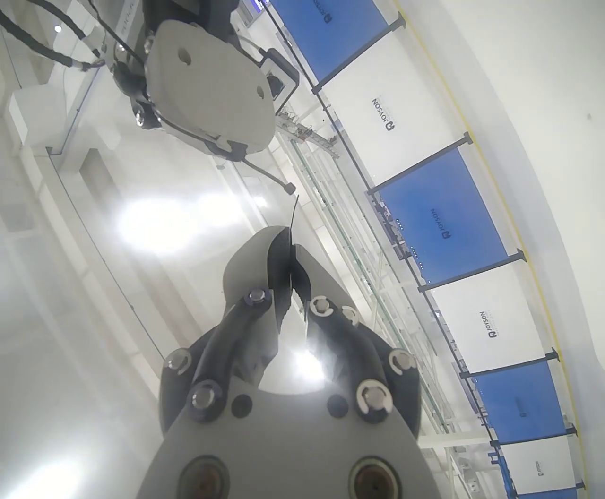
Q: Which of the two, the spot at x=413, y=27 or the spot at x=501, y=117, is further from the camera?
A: The spot at x=413, y=27.
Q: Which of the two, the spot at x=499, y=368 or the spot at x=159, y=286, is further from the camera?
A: The spot at x=159, y=286.
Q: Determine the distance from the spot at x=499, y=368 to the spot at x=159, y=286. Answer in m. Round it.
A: ~6.2 m.
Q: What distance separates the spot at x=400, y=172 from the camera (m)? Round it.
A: ~2.7 m.
